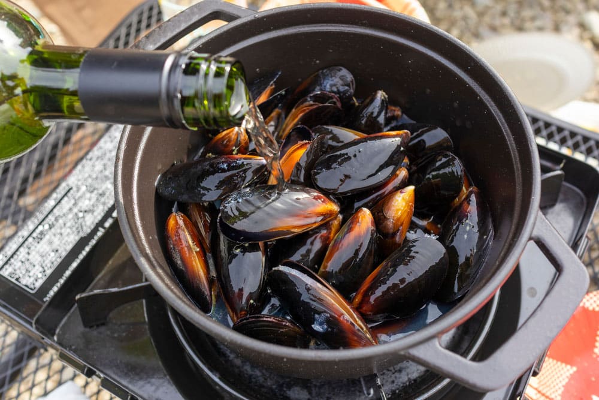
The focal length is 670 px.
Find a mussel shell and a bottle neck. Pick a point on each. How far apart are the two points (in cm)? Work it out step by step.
Mussel shell: pixel (274, 212), depth ≈ 37.1 cm
Bottle neck: pixel (136, 87), depth ≈ 28.7 cm
Difference in the image plane ≈ 7.8 cm
Depth difference = 37.1 - 28.7 = 8.4 cm
Total distance = √(difference in the image plane² + depth difference²) = √(7.8² + 8.4²) = 11.5 cm
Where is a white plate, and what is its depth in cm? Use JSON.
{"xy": [541, 67], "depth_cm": 68.2}
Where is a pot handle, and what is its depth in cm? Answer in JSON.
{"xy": [526, 333], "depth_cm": 30.0}
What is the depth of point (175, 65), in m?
0.289
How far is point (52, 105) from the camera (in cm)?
33.6
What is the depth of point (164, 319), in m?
0.414
